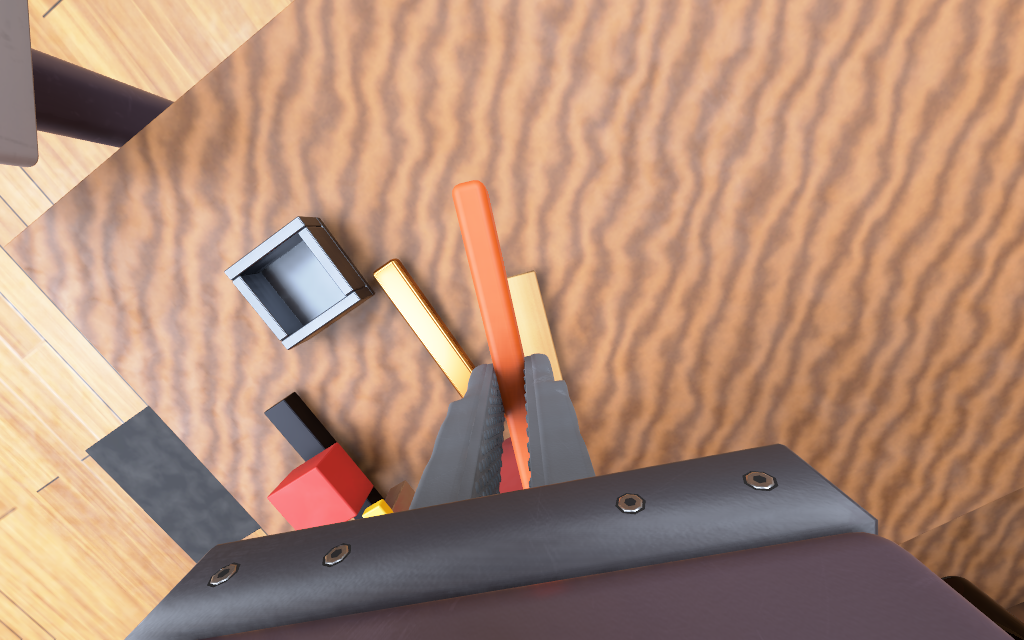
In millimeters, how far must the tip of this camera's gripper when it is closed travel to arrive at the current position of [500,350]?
23

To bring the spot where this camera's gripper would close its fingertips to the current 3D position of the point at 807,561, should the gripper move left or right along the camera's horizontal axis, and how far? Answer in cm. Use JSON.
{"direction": "right", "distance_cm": 3.5}

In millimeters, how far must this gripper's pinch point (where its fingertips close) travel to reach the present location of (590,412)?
301

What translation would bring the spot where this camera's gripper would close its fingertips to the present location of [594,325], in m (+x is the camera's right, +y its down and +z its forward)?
(0.093, -0.024, 0.251)

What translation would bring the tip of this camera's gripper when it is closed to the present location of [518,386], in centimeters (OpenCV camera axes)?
(0.2, 0.0, -1.1)

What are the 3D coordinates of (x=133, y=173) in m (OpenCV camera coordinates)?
(-0.401, -0.155, 0.405)

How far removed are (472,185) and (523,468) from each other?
0.130 metres

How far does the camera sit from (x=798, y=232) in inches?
16.04

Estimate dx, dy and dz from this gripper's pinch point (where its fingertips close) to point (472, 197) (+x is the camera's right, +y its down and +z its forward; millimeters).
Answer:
(-17, -79, -30)

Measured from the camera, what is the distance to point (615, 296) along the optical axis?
426mm

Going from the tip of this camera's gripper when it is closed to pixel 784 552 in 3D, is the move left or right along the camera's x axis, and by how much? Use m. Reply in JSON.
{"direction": "right", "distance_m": 0.033}

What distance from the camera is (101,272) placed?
0.430 m

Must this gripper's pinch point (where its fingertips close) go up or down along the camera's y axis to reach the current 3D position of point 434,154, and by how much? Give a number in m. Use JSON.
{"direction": "up", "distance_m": 0.201}

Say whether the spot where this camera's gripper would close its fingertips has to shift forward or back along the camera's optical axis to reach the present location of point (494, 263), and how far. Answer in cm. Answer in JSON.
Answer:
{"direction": "back", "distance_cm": 2.4}

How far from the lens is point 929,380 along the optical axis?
44.2 centimetres

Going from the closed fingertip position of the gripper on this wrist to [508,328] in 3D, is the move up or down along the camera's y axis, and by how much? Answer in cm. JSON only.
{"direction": "up", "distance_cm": 2.6}

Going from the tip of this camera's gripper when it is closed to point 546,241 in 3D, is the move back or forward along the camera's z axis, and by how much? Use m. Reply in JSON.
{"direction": "forward", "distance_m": 0.231}

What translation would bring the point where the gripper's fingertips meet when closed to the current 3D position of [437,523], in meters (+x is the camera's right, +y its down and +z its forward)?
(-0.014, 0.006, -0.116)

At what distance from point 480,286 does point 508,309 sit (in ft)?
0.051
